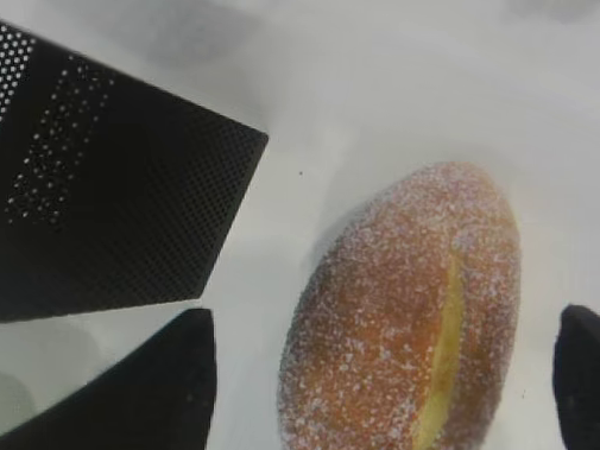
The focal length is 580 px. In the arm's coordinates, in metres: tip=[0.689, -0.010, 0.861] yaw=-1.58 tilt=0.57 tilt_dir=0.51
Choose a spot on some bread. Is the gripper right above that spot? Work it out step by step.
Bread: at (400, 331)
Going straight down, the gripper lands at: (415, 333)
Offset right in the picture: about -0.004 m
Offset up in the picture: about 0.000 m
Picture right, in the arm's axes = (cos(yaw), sin(yaw)) = (cos(-1.58), sin(-1.58)) = (-0.009, -1.000)
Picture up, in the arm's axes = (-sin(yaw), cos(yaw)) = (1.000, -0.009)
Move = offset right * picture right + offset up * picture up = -0.004 * (-0.009, -1.000) + 0.000 * (1.000, -0.009) = (0.000, 0.004) m
Target = tip + move = (0.689, -0.010) + (0.000, 0.004) = (0.689, -0.006) m
Distance to move = sqrt(0.000^2 + 0.004^2) = 0.004 m
Lined up (within 0.02 m)? 0.004 < 0.02, so yes
